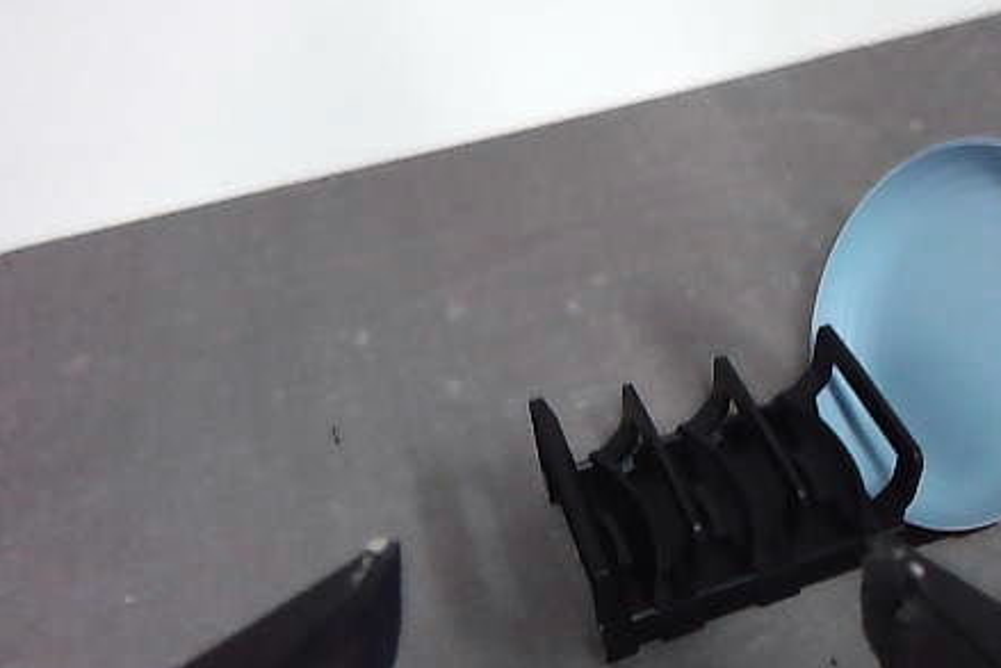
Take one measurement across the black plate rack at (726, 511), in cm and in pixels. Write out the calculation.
Real span ≈ 17.4 cm
Opposite edges: (572, 531), (896, 415)
Span in pixels = √((896 - 572)² + (531 - 415)²) = 344 px
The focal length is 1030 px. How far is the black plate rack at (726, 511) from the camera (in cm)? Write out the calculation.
Distance from the camera = focal length × real span / span in pixels = 1030 × 17.4 / 344 = 52.1 cm
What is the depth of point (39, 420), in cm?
66.1
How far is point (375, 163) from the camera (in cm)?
83.6
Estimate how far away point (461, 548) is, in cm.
57.7
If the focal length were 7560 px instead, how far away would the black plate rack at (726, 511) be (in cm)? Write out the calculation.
Distance from the camera = focal length × real span / span in pixels = 7560 × 17.4 / 344 = 382.4 cm
